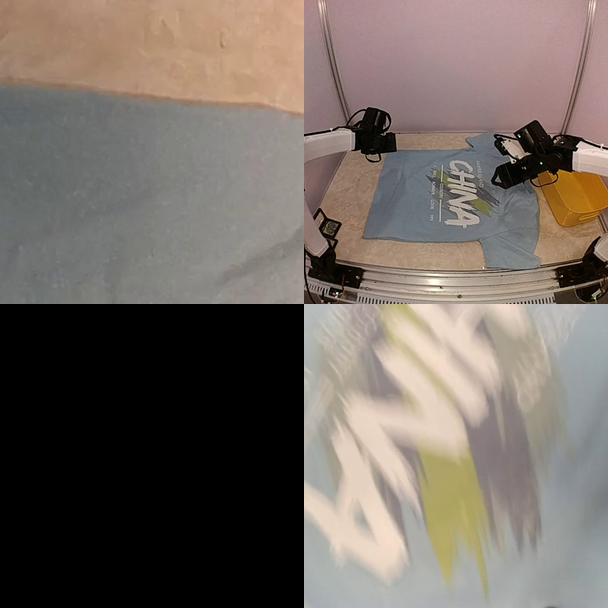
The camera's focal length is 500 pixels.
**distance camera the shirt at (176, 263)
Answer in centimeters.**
24.6 cm

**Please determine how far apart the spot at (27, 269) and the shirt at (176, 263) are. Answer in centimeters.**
7.3 cm

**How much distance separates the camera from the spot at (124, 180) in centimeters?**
25.5 cm

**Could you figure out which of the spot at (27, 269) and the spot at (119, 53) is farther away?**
the spot at (119, 53)

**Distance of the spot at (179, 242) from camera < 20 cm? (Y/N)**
N

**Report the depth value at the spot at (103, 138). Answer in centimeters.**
26.0 cm

